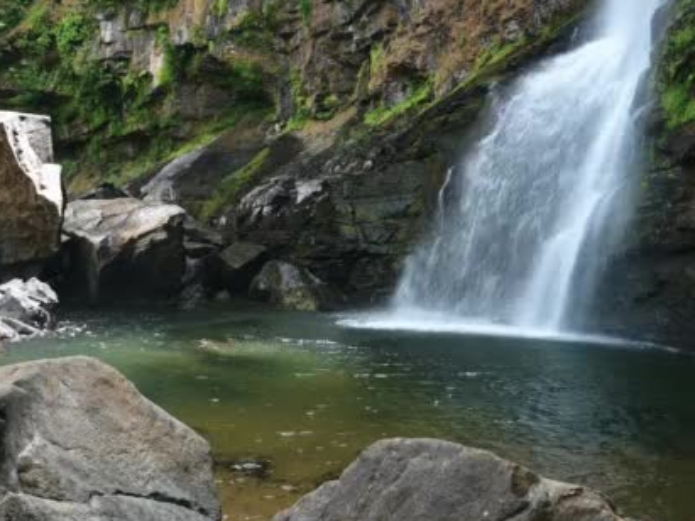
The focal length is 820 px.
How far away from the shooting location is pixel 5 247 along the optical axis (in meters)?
18.5

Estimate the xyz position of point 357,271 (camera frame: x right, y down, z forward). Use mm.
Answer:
(268, 287, 21407)

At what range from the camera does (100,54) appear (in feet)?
111

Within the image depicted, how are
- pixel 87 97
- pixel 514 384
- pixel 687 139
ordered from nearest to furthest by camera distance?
pixel 514 384, pixel 687 139, pixel 87 97

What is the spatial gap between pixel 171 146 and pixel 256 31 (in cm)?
573

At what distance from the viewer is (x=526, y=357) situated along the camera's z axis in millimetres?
12480

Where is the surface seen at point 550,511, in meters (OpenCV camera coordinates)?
(0.85, 1.05, 3.41)

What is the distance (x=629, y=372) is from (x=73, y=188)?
2730 cm

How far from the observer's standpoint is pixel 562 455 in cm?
723

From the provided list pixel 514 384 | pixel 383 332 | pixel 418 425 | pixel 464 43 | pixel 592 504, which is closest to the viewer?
pixel 592 504

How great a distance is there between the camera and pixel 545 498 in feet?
11.3

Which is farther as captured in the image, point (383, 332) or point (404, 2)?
point (404, 2)

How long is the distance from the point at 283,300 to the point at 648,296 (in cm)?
954

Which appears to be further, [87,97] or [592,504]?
[87,97]

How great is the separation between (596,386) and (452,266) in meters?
8.85

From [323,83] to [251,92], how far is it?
160 inches

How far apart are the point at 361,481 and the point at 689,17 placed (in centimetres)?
1204

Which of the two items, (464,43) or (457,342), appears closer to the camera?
(457,342)

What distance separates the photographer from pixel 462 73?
23350 millimetres

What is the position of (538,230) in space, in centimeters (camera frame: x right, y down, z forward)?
(393, -61, 1676)

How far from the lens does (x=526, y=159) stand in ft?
58.6

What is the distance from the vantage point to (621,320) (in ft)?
48.1

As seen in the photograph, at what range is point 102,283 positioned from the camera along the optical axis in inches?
817
